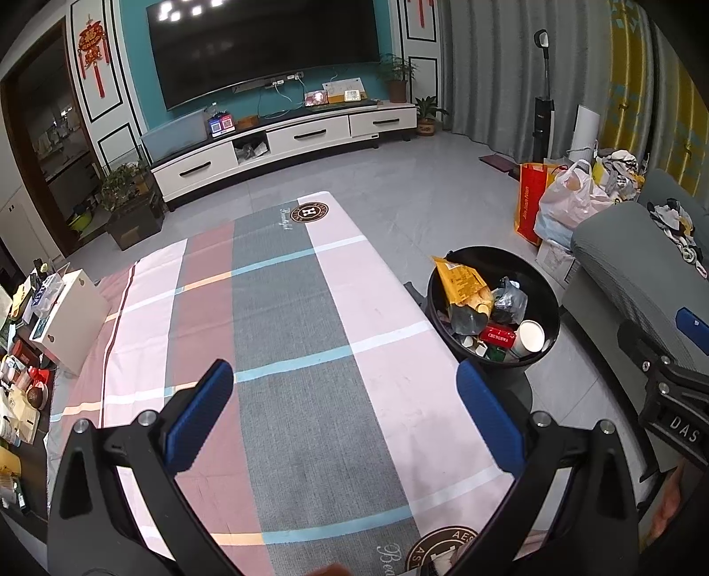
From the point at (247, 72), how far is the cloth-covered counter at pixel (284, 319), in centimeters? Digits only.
196.9
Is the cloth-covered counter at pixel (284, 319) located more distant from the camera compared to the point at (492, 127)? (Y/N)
N
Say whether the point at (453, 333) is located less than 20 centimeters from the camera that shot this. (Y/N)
N
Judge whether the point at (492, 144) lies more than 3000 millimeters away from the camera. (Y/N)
N
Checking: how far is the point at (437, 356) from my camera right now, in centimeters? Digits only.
31.5
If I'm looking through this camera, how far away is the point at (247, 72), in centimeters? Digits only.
140.5
